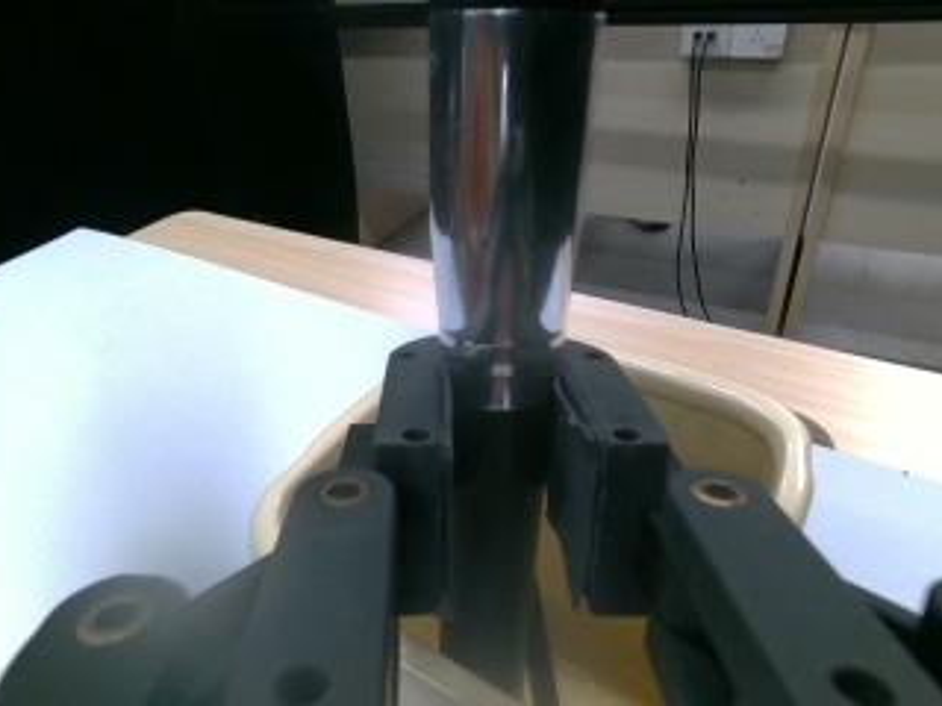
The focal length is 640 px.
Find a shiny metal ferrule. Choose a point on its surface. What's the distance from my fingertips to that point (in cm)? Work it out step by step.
Where the fingertips would meet: at (491, 389), depth ≈ 11.2 cm
Shiny metal ferrule: at (507, 54), depth ≈ 7.3 cm
Forward = object depth − fingertip depth = 7.3 − 11.2 = -3.9 cm
Right of the fingertips ≈ -0.1 cm
Down from the fingertips ≈ -4.0 cm
Straight-line distance = √(forward² + right² + down²) = √((-3.9)² + (-0.1)² + (-4.0)²) = 5.6 cm
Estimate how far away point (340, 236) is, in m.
1.440
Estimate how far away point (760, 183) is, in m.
1.249
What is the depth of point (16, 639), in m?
0.220
